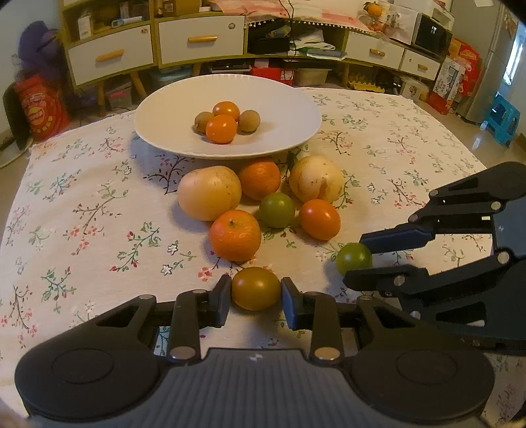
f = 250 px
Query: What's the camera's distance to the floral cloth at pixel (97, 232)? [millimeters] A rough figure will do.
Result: 182 mm.
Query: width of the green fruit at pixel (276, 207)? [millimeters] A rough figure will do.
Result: 28 mm.
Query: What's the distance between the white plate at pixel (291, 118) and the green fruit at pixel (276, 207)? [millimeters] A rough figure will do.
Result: 140 mm.
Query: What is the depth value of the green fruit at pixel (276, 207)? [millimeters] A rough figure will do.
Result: 189 mm.
